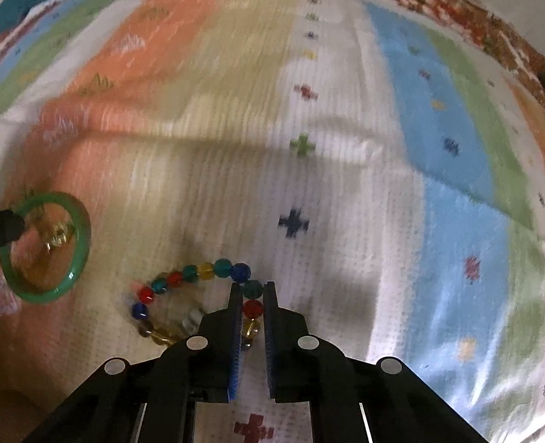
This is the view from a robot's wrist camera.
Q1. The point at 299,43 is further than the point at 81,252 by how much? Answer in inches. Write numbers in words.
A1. Four inches.

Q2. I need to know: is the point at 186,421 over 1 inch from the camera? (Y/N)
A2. Y.

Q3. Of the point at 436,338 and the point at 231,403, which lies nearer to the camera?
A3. The point at 231,403.

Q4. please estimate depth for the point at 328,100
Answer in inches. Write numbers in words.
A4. Seven inches.

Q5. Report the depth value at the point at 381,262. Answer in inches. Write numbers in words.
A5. Six inches.

